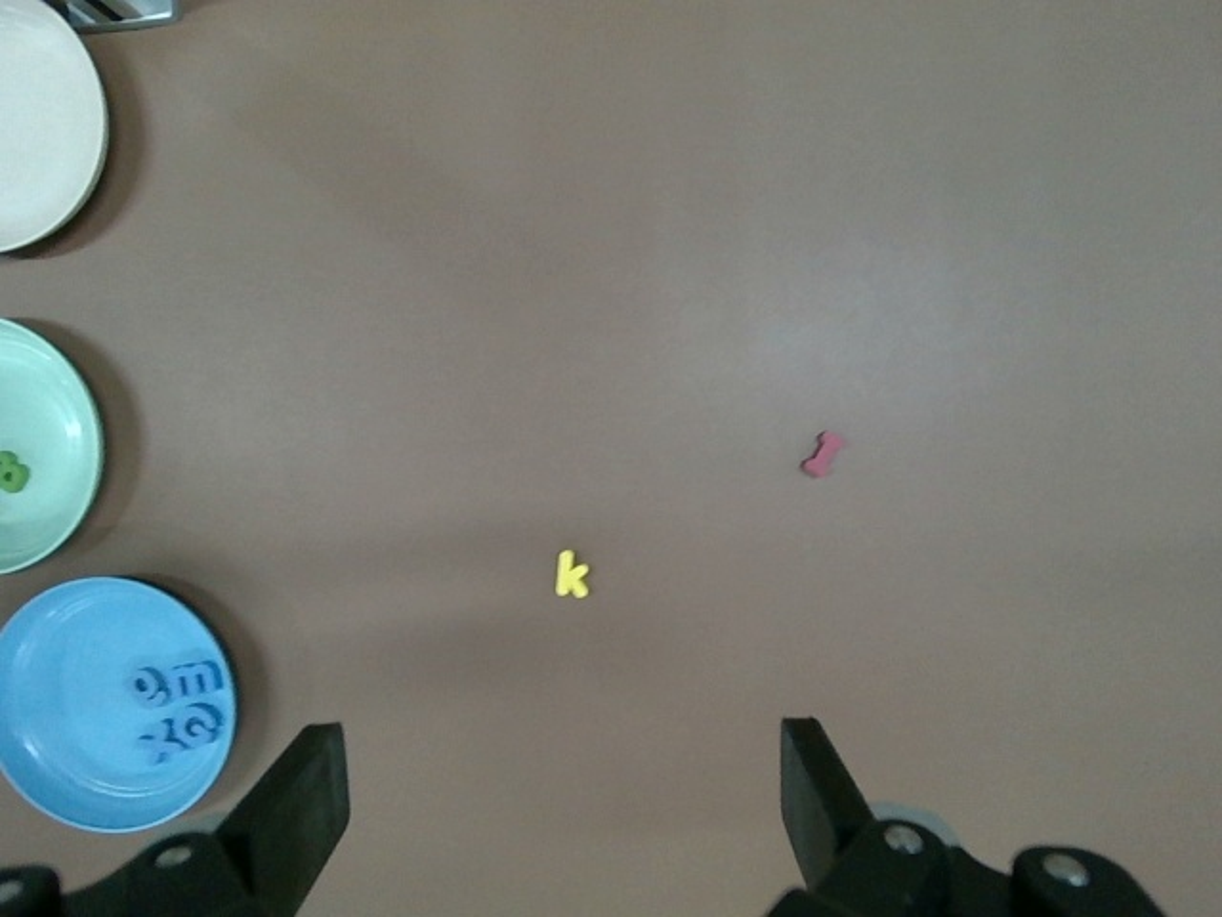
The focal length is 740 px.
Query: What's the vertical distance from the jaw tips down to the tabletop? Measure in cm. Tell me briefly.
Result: The drop is 39.1 cm.
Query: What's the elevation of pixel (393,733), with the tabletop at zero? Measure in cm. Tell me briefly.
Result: Its height is 0.0 cm.
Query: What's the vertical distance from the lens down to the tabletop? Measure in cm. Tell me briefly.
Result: The camera is at 55.0 cm.
